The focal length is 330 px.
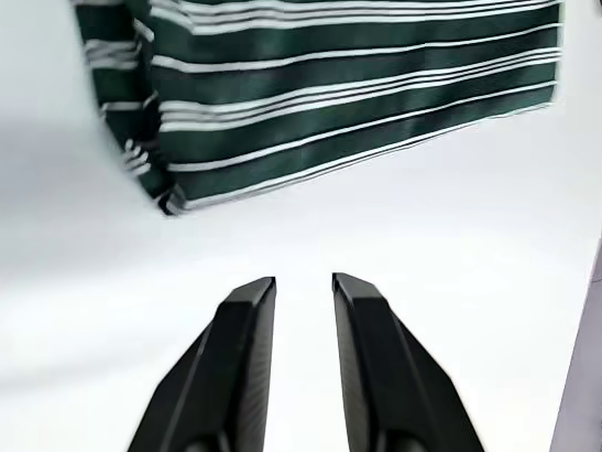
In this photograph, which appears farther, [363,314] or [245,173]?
[245,173]

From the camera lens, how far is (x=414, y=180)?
229 millimetres

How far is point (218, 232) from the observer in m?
0.172

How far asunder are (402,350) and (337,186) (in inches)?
5.68

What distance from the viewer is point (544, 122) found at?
0.950 ft

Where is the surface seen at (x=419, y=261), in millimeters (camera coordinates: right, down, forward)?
(91, 28, 251)

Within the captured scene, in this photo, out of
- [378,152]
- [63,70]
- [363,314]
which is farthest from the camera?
[378,152]

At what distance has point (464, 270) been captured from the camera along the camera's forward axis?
0.282m

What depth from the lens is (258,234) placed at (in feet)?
0.597

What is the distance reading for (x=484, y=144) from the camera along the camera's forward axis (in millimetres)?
257

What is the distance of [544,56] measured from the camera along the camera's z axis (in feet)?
0.840

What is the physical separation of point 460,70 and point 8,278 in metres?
0.271

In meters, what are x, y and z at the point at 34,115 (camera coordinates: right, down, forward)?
(-0.100, -0.042, 0.133)

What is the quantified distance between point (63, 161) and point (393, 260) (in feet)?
0.637

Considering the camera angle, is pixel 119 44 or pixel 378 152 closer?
pixel 119 44

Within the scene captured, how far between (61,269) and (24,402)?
6.2 cm

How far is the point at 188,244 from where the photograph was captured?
0.548 ft

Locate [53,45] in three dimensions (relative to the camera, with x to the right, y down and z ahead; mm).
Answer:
(-92, -67, 131)

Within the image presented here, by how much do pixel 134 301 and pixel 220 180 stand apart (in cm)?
7.0

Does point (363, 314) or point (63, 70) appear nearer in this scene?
point (363, 314)

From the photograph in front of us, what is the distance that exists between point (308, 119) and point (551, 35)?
0.224m

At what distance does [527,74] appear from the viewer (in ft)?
0.837

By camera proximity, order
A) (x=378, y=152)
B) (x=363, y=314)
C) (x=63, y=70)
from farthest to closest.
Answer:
(x=378, y=152)
(x=63, y=70)
(x=363, y=314)
